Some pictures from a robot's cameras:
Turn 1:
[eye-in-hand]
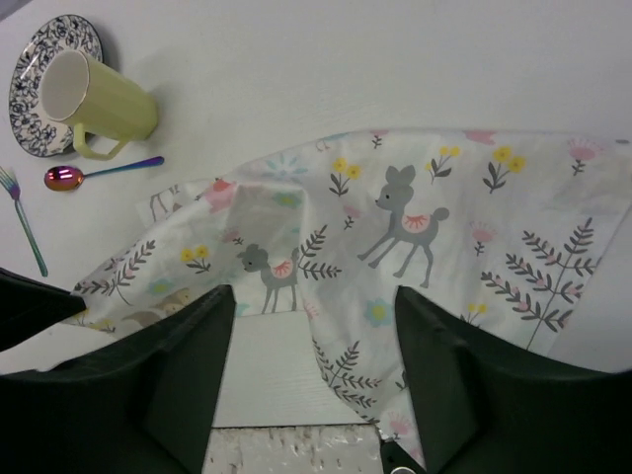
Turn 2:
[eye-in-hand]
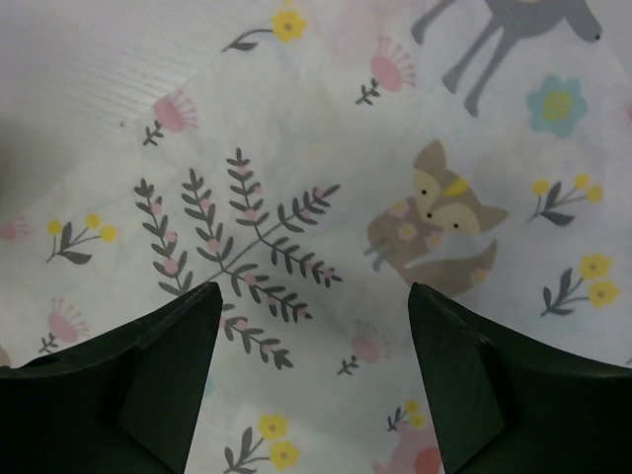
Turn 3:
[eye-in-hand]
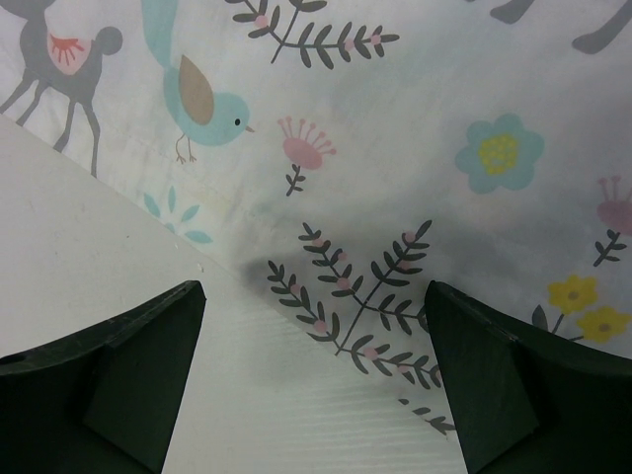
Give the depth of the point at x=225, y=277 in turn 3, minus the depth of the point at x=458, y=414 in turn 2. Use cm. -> 8.0 centimetres
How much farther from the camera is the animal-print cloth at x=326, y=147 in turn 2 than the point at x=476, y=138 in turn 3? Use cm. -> 4.5 centimetres
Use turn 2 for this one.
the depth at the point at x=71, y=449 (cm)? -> 6.4 centimetres
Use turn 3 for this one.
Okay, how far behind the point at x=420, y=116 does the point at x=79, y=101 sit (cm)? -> 4.4 centimetres
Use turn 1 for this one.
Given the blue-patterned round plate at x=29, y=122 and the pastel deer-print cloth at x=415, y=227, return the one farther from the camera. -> the blue-patterned round plate
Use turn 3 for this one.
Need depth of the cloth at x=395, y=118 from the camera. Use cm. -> 13.6 centimetres
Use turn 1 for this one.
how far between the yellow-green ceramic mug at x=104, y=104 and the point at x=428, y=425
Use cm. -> 46.1 centimetres
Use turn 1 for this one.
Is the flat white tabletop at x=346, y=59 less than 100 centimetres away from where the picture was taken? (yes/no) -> yes
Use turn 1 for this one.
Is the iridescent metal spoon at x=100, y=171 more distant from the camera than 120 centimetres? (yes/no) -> no
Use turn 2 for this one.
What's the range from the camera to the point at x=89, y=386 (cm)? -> 6.5 centimetres
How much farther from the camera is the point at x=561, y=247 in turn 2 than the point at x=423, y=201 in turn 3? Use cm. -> 4.0 centimetres
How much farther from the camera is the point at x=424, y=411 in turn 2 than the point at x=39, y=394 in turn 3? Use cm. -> 12.6 centimetres
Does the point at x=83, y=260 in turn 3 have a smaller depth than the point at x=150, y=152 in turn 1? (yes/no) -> yes
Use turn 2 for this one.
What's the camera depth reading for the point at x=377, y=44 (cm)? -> 16.8 centimetres
